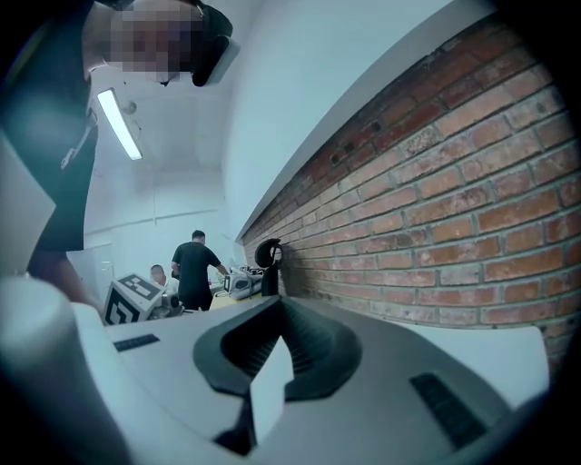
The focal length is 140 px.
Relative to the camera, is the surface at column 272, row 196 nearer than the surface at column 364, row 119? No.
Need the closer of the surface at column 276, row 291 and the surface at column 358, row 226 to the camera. surface at column 358, row 226
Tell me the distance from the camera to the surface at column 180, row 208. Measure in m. 1.967
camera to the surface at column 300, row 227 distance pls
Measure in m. 0.742
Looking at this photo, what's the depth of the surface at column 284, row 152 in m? 0.505
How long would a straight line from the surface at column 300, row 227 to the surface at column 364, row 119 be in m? 0.554
